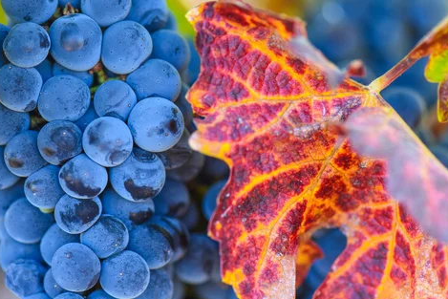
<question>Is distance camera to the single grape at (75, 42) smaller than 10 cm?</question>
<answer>Nope.</answer>
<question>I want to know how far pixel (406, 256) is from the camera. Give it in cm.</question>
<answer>20.2</answer>
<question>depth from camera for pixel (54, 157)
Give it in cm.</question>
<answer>19.1</answer>
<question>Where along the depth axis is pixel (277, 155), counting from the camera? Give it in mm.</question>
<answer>198</answer>
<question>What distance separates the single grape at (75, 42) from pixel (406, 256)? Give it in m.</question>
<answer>0.095</answer>
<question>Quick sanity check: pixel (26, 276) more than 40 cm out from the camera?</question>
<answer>Nope.</answer>
